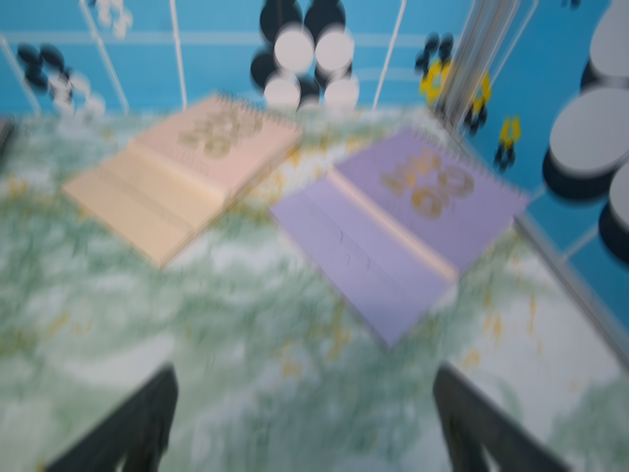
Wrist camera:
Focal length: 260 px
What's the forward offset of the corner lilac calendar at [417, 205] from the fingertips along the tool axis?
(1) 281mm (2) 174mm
2
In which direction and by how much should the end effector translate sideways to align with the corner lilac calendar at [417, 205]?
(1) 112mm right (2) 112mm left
1
